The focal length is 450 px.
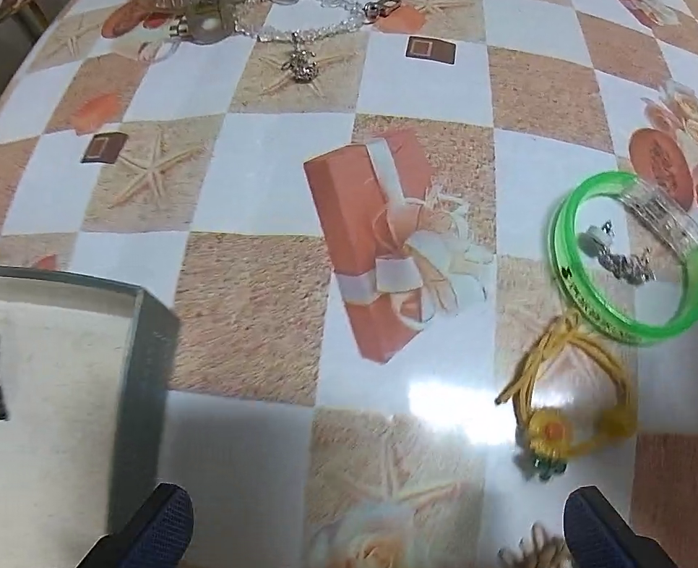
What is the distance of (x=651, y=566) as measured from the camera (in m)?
0.056

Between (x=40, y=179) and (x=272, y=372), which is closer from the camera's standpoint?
(x=272, y=372)

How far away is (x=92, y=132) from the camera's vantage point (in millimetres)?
209

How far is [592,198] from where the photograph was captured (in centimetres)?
17.9

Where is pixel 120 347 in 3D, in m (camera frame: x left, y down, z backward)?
(0.093, 0.022, -0.164)

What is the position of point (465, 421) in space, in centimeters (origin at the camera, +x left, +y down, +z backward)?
(-4.2, 4.8, -15.0)

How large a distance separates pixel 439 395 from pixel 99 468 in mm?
137

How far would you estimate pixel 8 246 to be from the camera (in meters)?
0.188

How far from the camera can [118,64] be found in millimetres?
229

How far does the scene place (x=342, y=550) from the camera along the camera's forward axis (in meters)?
0.136

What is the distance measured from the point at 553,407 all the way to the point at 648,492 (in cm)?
5.8

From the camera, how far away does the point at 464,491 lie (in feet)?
0.462

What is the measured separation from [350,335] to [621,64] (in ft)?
0.761

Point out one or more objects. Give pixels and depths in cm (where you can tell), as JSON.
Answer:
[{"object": "grey box tray", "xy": [11, 293], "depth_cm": 16.4}, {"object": "yellow hair tie", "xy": [574, 401]}, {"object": "crystal chain", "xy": [352, 22]}, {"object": "green bangle", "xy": [579, 294]}, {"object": "clear clip", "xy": [665, 213]}]

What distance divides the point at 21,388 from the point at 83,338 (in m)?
0.042

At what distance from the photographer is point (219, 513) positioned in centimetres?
14.3

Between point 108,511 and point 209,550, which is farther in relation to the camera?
point 209,550
